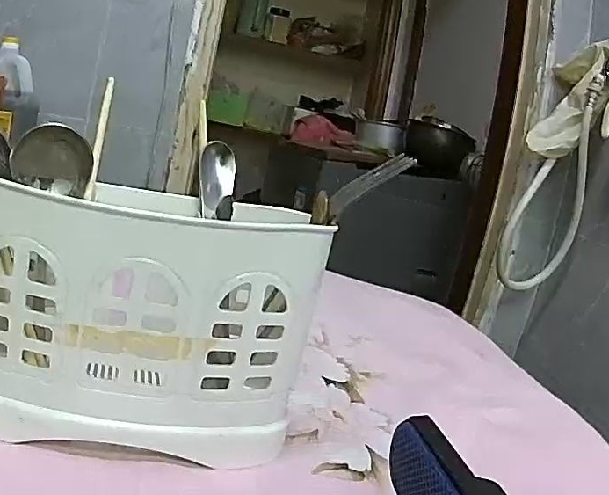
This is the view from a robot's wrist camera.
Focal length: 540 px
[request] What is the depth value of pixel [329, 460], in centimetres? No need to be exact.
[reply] 29 cm
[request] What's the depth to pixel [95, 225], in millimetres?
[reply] 212 mm
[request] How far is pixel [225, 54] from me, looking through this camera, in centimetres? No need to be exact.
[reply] 219 cm
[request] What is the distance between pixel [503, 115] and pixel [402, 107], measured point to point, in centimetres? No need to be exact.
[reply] 103 cm
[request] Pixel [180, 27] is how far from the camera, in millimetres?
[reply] 901 mm
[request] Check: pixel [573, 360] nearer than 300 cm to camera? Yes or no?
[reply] yes
